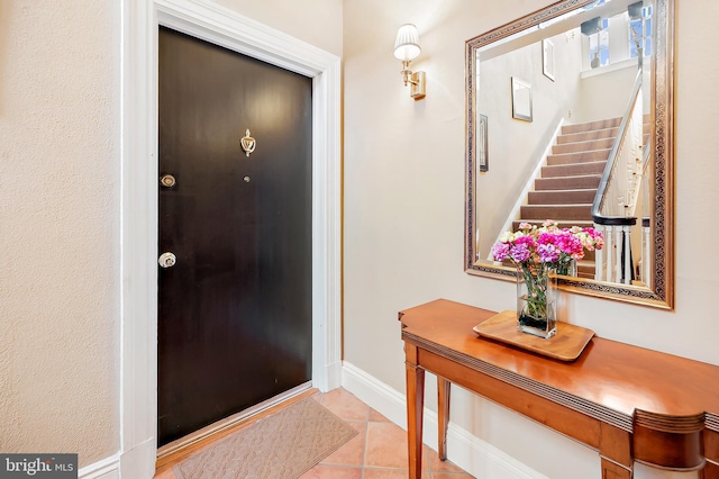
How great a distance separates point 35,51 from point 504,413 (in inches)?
90.3

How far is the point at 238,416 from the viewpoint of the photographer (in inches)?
71.1

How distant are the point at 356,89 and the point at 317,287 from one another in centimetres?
128

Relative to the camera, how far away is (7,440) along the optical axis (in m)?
1.16

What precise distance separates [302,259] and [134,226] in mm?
946

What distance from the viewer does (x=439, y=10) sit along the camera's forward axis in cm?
152

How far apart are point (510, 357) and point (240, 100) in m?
1.76

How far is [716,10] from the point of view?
874mm

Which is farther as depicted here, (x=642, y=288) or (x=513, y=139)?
(x=513, y=139)

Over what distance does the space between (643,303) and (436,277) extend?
77cm

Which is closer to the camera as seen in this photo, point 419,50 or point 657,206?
point 657,206

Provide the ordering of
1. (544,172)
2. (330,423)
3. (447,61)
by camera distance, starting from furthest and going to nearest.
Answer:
(330,423)
(447,61)
(544,172)

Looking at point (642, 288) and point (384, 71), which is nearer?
point (642, 288)

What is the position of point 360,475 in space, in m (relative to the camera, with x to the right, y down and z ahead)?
(0.00, 1.06, 1.43)

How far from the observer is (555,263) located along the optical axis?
103 cm

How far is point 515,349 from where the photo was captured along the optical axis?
100 cm

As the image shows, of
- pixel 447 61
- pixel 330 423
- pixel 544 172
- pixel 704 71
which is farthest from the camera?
pixel 330 423

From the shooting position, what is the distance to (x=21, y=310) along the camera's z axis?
1170 mm

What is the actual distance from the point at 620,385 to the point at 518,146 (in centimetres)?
91

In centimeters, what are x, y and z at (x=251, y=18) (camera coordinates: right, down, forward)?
(-57, -116, 168)

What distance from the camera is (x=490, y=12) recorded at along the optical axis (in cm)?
134

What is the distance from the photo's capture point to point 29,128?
1.17 m

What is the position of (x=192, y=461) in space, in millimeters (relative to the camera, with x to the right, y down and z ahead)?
(-787, 1047, 1505)
